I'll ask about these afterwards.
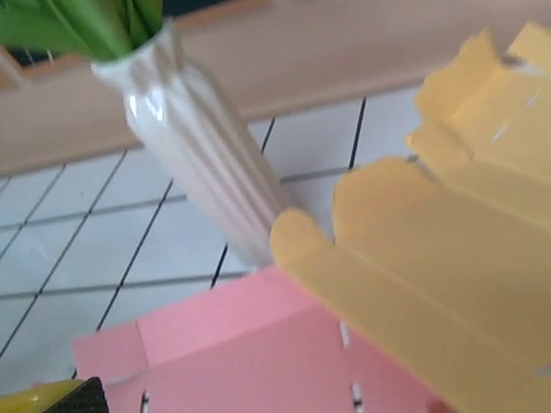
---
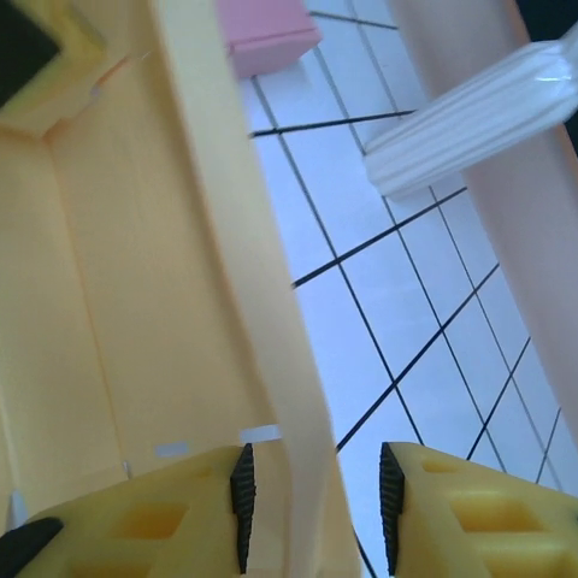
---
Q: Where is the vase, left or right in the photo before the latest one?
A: left
